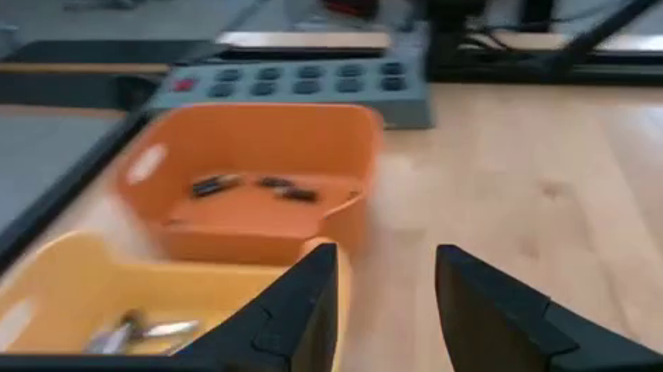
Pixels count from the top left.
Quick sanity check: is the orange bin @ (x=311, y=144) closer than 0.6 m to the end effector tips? yes
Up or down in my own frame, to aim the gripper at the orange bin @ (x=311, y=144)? down
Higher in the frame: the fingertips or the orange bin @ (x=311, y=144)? the orange bin @ (x=311, y=144)
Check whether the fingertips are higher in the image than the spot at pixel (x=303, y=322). yes
